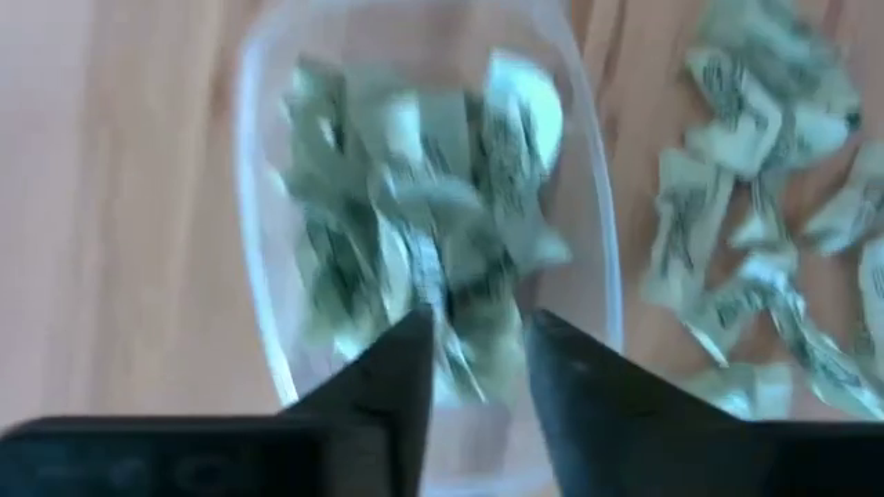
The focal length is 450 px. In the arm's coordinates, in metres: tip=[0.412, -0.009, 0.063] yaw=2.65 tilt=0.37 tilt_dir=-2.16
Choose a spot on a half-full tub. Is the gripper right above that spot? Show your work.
Half-full tub: at (263, 318)
Where the gripper would land: (475, 317)
Gap right in the picture ≈ -0.076 m
Gap up in the picture ≈ -0.003 m
Picture right, in the arm's axes = (cos(yaw), sin(yaw)) = (cos(2.65), sin(2.65)) = (-0.882, 0.472)
Picture up, in the arm's axes = (-sin(yaw), cos(yaw)) = (-0.472, -0.882)
Move = gap right * picture right + gap up * picture up = -0.076 * (-0.882, 0.472) + (-0.003) * (-0.472, -0.882) = (0.068, -0.033) m
Target = tip + move = (0.412, -0.009) + (0.068, -0.033) = (0.480, -0.042) m
Length of the move = sqrt(0.068^2 + (-0.033)^2) = 0.076 m
Lined up (within 0.02 m)? 0.076 >= 0.02, so no
